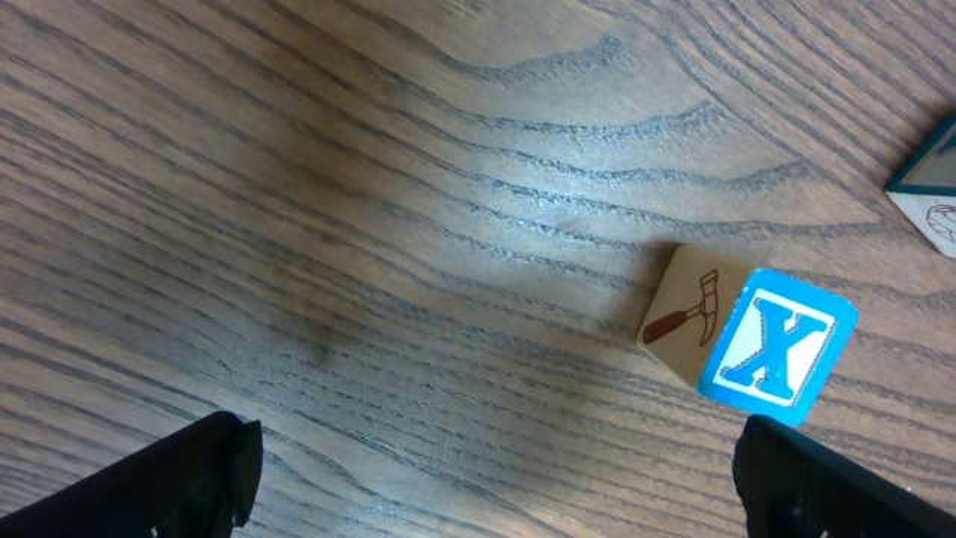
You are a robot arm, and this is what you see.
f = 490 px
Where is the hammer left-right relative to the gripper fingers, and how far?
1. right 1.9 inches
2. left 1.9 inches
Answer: 1
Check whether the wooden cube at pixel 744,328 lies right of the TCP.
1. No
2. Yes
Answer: 2
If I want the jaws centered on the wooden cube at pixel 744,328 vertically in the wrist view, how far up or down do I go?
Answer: up 0.6 inches
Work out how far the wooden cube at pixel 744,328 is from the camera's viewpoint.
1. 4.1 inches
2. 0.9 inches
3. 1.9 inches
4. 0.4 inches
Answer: 1
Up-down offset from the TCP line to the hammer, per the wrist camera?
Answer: up 0.2 inches
